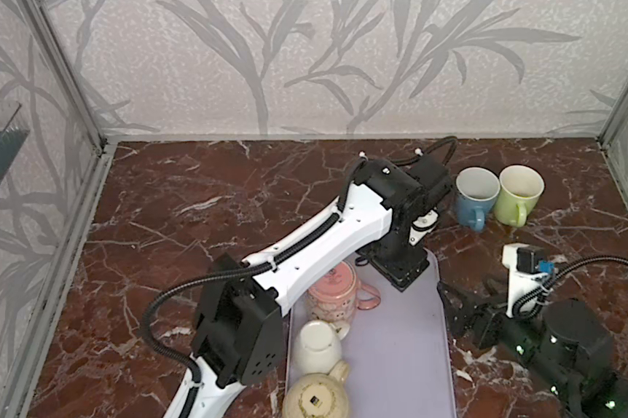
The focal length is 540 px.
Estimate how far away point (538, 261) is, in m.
0.673
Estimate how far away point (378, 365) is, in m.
0.858
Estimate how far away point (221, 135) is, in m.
1.284
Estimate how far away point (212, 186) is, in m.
1.161
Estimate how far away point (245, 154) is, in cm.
121.9
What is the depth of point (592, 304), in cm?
97.8
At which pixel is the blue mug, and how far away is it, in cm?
(478, 186), 102.7 cm
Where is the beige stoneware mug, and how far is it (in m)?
(317, 406), 0.770 m
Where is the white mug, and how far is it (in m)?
(318, 349), 0.818 m
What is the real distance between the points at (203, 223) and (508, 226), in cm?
61.7
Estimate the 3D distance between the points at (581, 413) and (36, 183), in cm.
99.8
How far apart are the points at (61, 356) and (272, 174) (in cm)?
52.9
